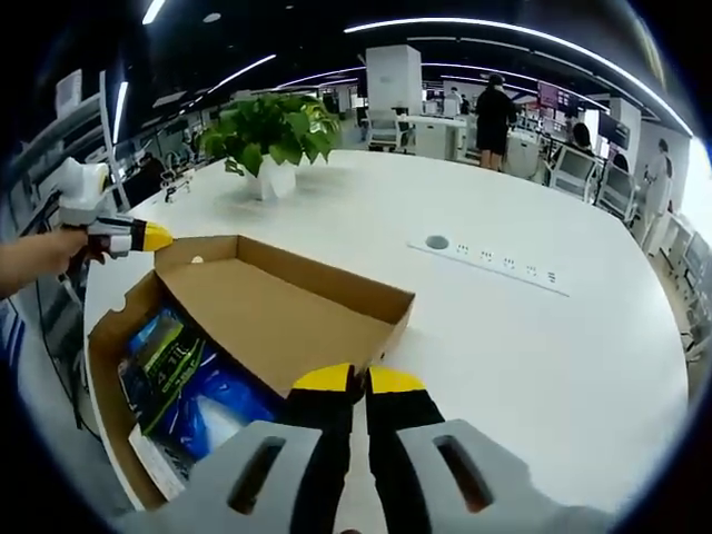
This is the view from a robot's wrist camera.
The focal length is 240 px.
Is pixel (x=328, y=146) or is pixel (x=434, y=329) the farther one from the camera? Pixel (x=328, y=146).
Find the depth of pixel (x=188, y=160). 4.405 m.
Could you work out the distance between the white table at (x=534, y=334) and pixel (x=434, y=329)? 0.135 m.
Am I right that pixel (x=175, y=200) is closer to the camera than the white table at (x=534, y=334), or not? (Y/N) N.
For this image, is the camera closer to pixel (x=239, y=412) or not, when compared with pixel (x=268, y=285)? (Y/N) Y.
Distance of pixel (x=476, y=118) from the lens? 1.973 m.
